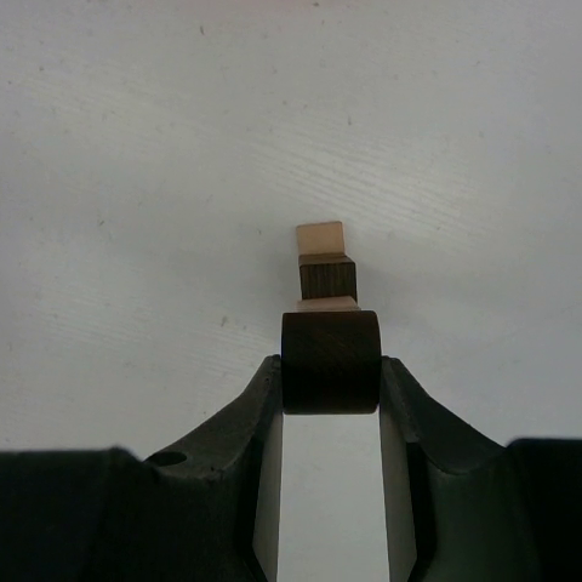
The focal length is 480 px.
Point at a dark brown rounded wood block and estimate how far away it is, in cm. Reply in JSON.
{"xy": [330, 348], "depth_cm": 14.3}
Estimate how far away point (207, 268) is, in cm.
31.7
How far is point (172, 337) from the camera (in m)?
0.323
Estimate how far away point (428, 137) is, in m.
0.315
